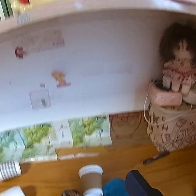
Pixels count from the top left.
viewer distance to point 190,78 = 17.4 inches.
distance from camera to point 159,22 = 19.3 inches.
point 72,93 z-depth = 21.8 inches.
d_depth(point 38,122, point 180,73) = 4.6 inches.
